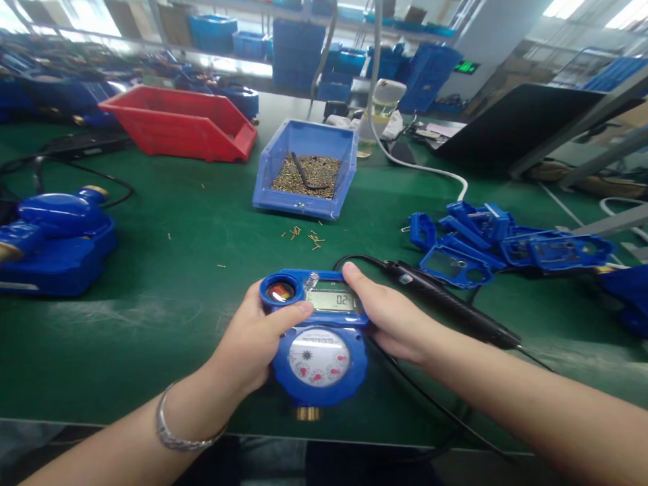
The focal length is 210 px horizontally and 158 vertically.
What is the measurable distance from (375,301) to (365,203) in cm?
36.6

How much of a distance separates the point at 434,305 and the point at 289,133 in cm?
51.7

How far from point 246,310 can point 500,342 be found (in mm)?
335

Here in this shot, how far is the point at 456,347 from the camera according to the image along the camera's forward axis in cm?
16.5

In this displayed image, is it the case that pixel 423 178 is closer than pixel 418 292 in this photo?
No

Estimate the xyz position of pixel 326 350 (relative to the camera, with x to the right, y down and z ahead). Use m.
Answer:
(0.002, 0.133, 0.200)

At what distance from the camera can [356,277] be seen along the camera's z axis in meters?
0.21

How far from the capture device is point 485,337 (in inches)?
12.20

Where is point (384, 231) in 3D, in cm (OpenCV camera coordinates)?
(12.0, -3.2, 44.8)

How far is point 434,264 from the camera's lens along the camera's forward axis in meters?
0.40

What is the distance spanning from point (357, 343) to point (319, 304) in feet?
0.18

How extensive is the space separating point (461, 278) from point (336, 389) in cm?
32.1

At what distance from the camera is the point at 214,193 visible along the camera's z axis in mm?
424

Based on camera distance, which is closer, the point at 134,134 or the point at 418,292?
the point at 418,292

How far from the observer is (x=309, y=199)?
383 mm

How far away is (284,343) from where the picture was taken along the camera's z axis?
18.6 cm

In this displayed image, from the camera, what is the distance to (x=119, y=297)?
26.0cm

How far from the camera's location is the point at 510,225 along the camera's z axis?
472mm

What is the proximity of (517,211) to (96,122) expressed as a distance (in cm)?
109.5

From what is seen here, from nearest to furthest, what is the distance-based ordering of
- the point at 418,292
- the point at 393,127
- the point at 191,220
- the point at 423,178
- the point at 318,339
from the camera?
the point at 318,339 → the point at 418,292 → the point at 191,220 → the point at 423,178 → the point at 393,127

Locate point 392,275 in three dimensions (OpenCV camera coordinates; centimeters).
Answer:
(10.7, 6.8, 35.5)

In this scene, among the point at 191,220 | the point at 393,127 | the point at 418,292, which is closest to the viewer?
the point at 418,292

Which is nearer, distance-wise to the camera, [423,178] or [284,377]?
[284,377]
